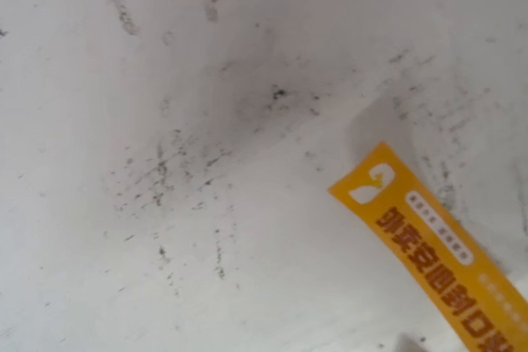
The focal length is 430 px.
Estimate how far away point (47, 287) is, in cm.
17.2
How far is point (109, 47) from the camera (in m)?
0.152
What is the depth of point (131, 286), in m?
0.161
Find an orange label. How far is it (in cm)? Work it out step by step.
Pixel: (514, 347)
Opposite edges: (425, 291), (478, 245)
Size in pixels = sqrt((478 - 425)**2 + (291 - 245)**2) = 70 px
True size ~ 2.0 cm
Depth = focal length * true size / size in pixels = 430 * 2.0 / 70 = 12.3 cm
